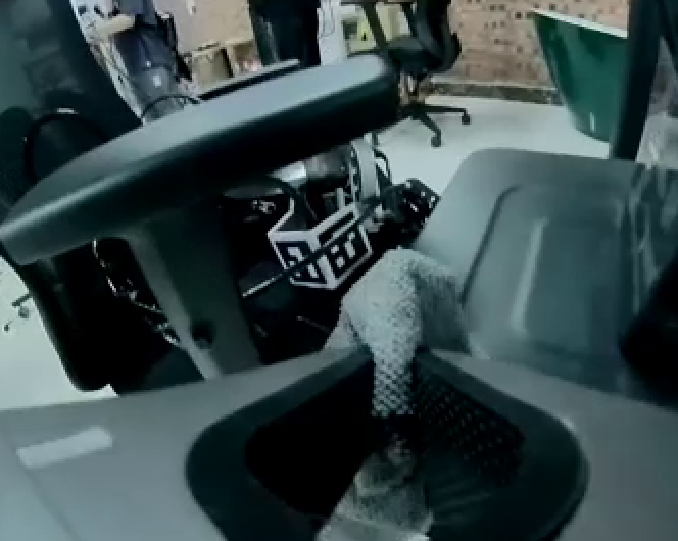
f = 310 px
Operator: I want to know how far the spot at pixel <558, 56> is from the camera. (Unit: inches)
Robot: About 42.7 in.
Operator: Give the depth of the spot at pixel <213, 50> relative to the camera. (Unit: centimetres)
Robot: About 349.9 cm.
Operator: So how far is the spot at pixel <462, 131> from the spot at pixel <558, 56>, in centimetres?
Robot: About 71.9 cm.
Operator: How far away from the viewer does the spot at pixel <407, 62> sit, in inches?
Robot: About 51.8 in.
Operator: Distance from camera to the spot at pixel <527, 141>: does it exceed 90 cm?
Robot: Yes.
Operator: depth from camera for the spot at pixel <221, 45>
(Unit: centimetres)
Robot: About 343.9 cm.
